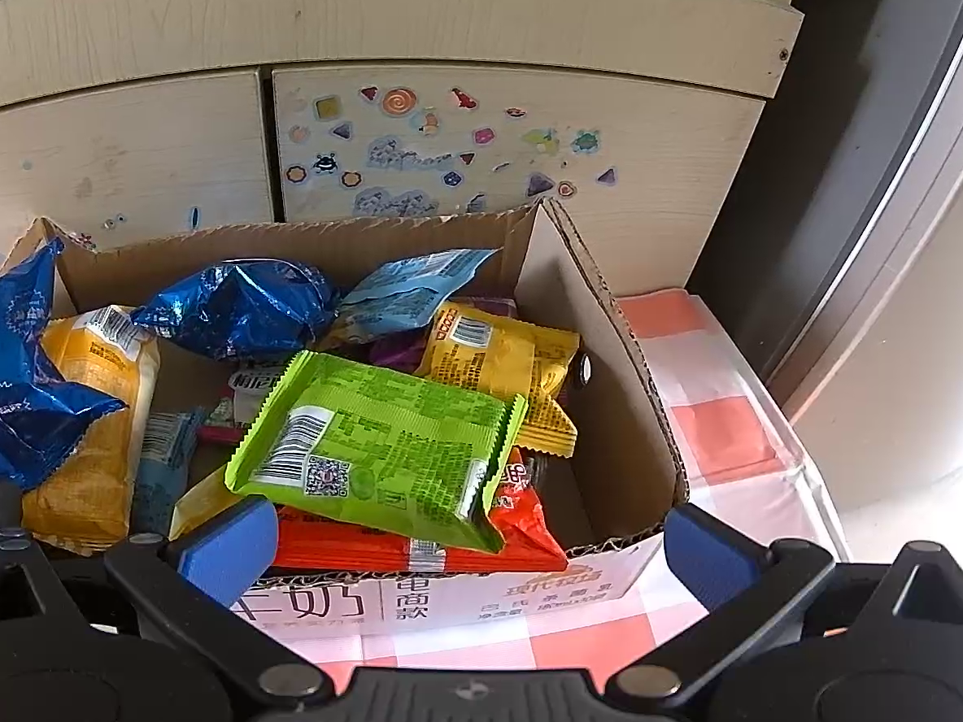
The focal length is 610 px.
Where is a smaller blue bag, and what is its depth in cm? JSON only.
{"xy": [237, 309], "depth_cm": 25.2}
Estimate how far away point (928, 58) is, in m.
0.239
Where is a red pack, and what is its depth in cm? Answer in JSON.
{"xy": [529, 531], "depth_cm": 18.0}
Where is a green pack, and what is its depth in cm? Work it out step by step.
Pixel: (382, 450)
Edges: (253, 420), (503, 475)
Apparent size = √((503 − 253)² + (475 − 420)²) = 256 px
True size ≈ 7.8 cm
Depth = focal length × true size ÷ apparent size = 610 × 7.8 ÷ 256 = 18.6 cm
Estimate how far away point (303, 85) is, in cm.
24.8
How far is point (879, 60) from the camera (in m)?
0.276
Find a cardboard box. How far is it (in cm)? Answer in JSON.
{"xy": [611, 362], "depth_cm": 25.3}
